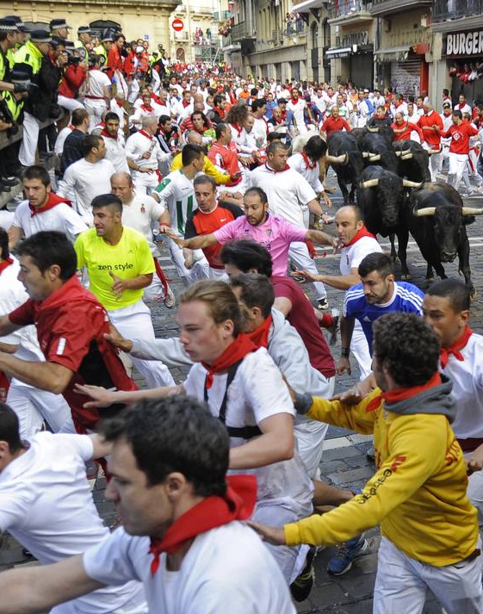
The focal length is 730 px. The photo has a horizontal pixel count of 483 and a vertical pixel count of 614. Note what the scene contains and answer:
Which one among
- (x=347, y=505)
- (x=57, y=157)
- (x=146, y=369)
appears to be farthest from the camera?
(x=57, y=157)

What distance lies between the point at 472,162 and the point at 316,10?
37340 mm

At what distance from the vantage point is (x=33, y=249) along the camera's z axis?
4102mm

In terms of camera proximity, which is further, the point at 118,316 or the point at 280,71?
the point at 280,71

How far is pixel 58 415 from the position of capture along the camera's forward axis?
4.81 meters

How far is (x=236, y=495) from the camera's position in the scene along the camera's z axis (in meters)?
2.02

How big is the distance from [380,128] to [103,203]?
13.6 metres

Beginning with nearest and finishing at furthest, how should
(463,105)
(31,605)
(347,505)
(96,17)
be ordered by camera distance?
1. (31,605)
2. (347,505)
3. (463,105)
4. (96,17)

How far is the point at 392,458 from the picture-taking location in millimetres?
2806

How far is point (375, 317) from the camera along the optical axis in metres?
5.24

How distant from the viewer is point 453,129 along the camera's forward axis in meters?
17.3

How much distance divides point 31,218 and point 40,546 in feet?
15.0

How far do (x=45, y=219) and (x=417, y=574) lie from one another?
4956 mm

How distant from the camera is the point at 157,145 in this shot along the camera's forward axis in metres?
12.9

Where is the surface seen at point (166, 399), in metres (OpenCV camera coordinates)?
(-0.21, 0.26, 2.07)

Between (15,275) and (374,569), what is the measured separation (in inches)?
119

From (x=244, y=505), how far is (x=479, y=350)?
2.14 meters

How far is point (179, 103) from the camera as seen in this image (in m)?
23.3

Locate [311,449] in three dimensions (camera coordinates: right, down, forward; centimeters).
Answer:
(41, 84, 434)

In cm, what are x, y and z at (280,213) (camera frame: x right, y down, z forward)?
(47, -113, 884)

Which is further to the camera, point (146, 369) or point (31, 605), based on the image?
point (146, 369)

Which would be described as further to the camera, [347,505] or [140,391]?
[140,391]

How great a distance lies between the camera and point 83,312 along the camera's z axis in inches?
164
